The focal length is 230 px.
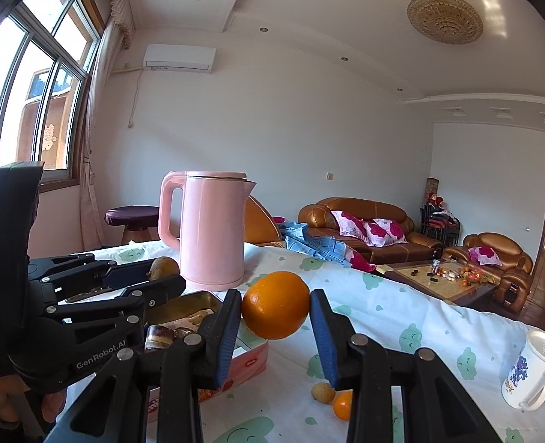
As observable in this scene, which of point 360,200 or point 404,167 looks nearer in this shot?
point 360,200

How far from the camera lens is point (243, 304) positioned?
0.378 feet

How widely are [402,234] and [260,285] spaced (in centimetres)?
323.6

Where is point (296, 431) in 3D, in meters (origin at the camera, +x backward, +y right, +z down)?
(-0.151, 0.023, 0.201)

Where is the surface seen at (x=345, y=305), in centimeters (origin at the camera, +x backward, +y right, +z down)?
(-38.5, 13.4, 15.1)

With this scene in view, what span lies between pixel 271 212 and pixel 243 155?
758 millimetres

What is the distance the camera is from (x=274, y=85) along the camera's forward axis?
2461mm

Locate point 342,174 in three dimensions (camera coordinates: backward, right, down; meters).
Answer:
(-3.042, 0.962, -0.658)

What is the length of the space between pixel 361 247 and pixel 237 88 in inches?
87.32

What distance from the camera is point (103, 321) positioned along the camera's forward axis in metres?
0.089

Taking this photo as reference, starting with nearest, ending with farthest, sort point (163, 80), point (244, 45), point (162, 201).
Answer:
point (162, 201) → point (163, 80) → point (244, 45)

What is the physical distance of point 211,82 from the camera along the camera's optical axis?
220.4 centimetres

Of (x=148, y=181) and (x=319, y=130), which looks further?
(x=319, y=130)

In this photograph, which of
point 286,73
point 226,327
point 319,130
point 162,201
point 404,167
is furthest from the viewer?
point 404,167

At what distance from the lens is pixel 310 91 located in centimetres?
263.7

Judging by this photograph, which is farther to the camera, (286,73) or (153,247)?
(286,73)

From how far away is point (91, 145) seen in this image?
1.792m

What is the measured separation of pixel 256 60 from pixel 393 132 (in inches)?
95.87

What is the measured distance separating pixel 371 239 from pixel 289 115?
1.769 meters

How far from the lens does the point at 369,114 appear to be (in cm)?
302.6

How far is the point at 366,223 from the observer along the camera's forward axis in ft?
8.618

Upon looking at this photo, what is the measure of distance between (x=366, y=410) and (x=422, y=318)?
378mm

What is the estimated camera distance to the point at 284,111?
2.584 metres
